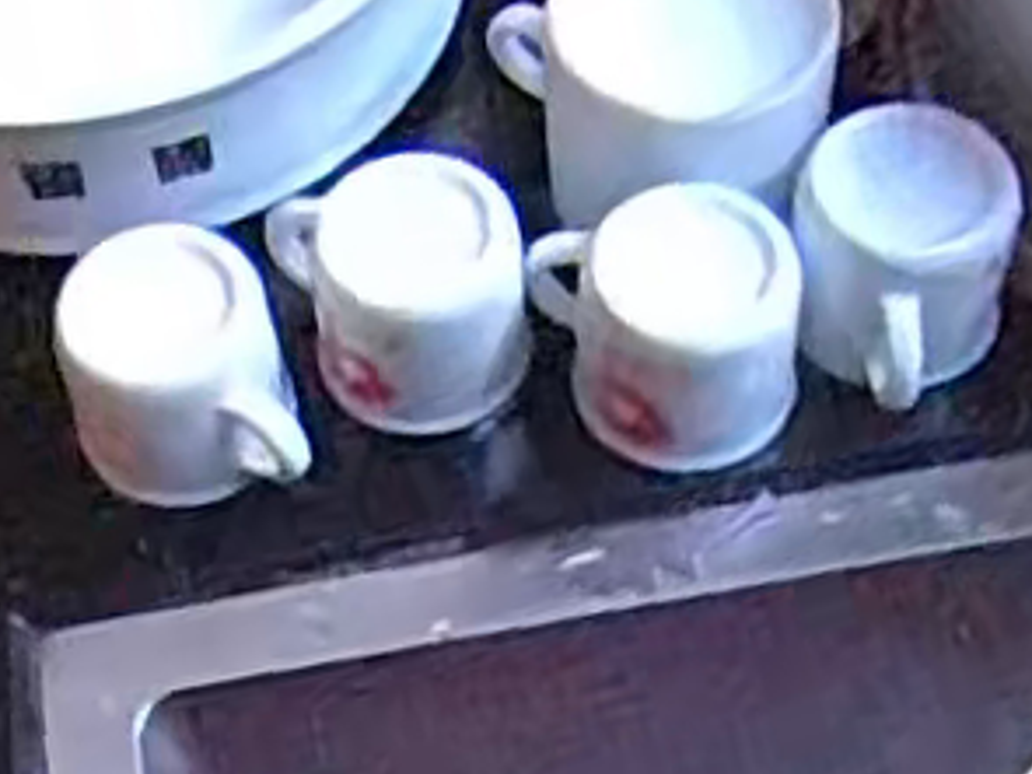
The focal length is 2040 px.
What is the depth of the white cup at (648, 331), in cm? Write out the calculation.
Edges: (672, 184), (674, 480)
Physical size ≈ 7.1 cm
Size in pixels = √((674 − 672)² + (480 − 184)²) = 296 px
Distance from the camera = focal length × physical size / size in pixels = 2040 × 7.1 / 296 = 48.9 cm
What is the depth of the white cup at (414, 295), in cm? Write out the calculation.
Edges: (410, 151), (410, 440)
Physical size ≈ 7.2 cm
Size in pixels = 440 − 151 = 289 px
Distance from the camera = focal length × physical size / size in pixels = 2040 × 7.2 / 289 = 50.8 cm
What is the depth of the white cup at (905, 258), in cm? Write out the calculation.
Edges: (903, 100), (901, 415)
Physical size ≈ 7.5 cm
Size in pixels = √((903 − 901)² + (415 − 100)²) = 315 px
Distance from the camera = focal length × physical size / size in pixels = 2040 × 7.5 / 315 = 48.6 cm
